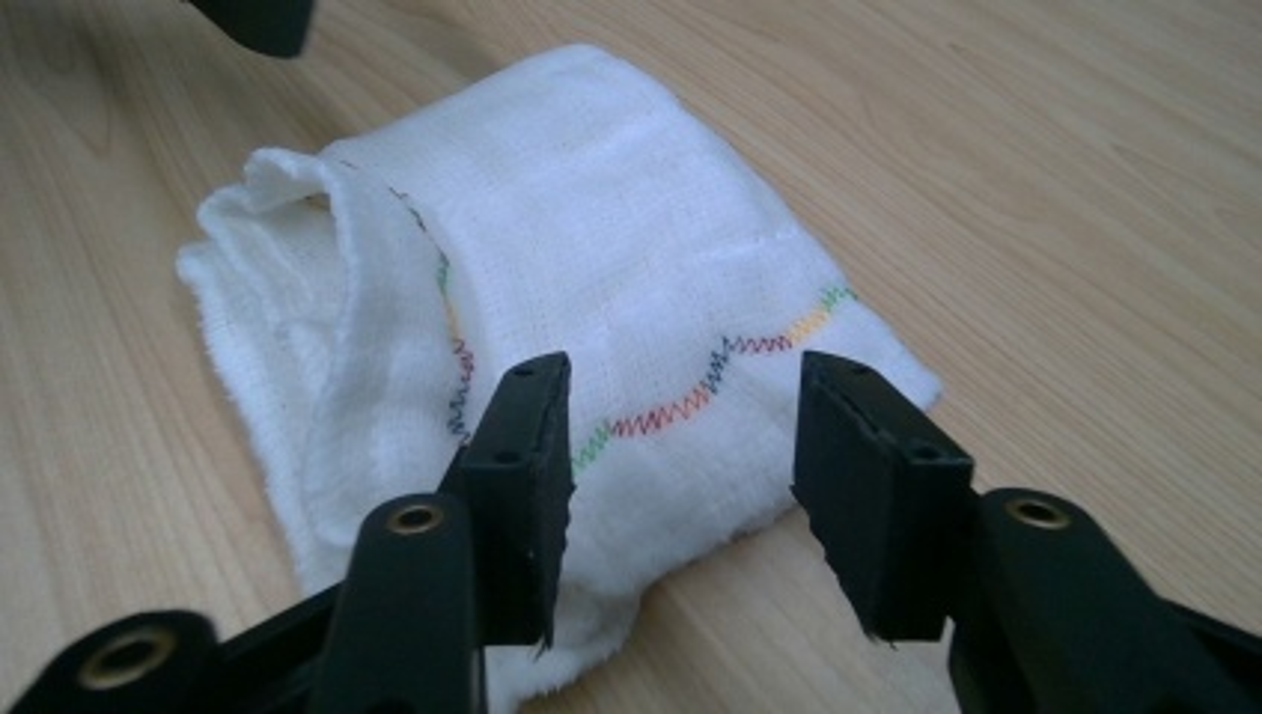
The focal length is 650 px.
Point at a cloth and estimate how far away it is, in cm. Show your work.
Location: (540, 221)
Opposite edges: (283, 522), (739, 162)
Apparent span = sqrt((739 - 283)^2 + (522 - 162)^2) = 581 px
Physical span: about 13.4 cm
Depth = focal length * physical span / apparent span = 650 * 13.4 / 581 = 15.0 cm
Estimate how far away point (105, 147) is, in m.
0.200
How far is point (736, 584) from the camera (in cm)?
14.0
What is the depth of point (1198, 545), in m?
0.152
